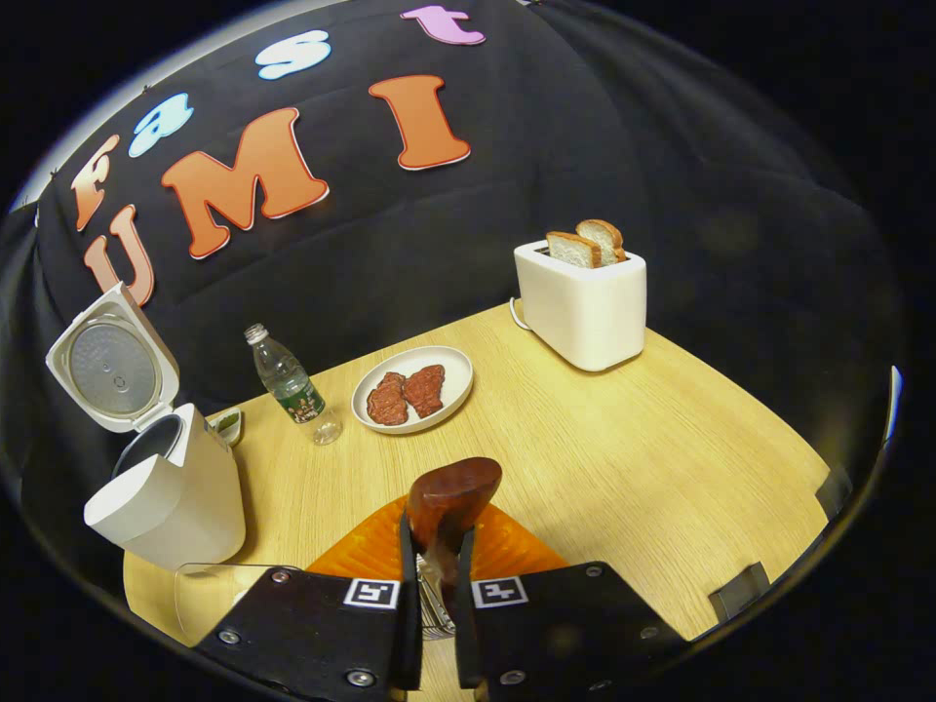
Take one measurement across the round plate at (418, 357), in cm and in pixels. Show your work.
Actual span ≈ 20.5 cm
Opposite edges: (358, 418), (470, 362)
Span in pixels = √((470 - 358)² + (418 - 362)²) = 125 px
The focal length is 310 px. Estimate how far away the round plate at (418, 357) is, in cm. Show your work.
Depth = focal length × actual span / span in pixels = 310 × 20.5 / 125 = 50.8 cm
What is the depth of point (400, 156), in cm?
51.1
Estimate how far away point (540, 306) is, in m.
0.44
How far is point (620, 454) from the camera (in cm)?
26.8
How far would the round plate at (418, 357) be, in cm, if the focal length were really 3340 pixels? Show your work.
Depth = focal length × actual span / span in pixels = 3340 × 20.5 / 125 = 547.8 cm
